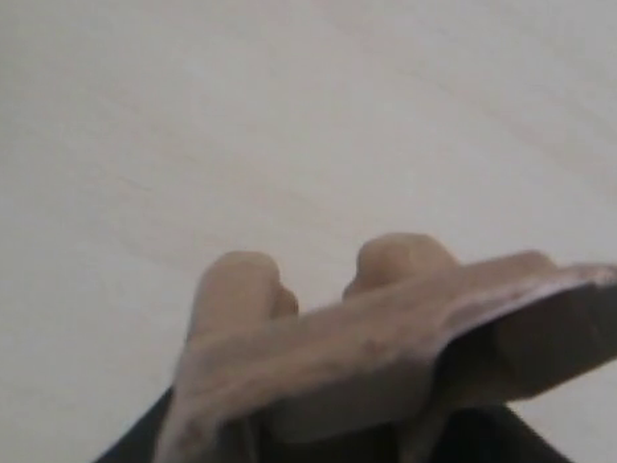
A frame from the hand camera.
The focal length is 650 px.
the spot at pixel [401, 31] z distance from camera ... 20 cm.
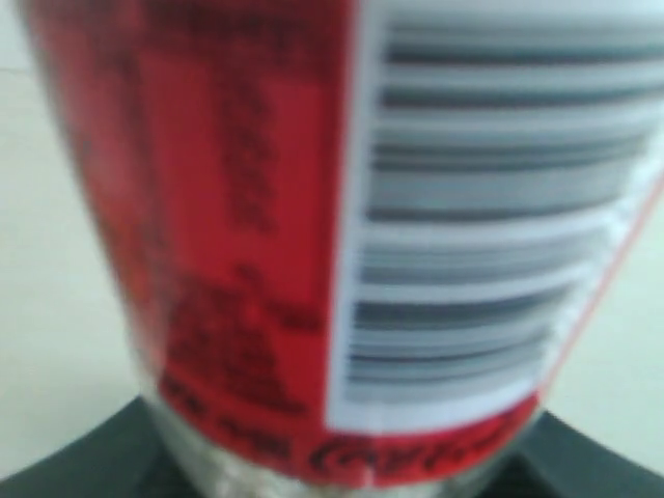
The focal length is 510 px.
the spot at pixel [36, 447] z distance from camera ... 35 cm.
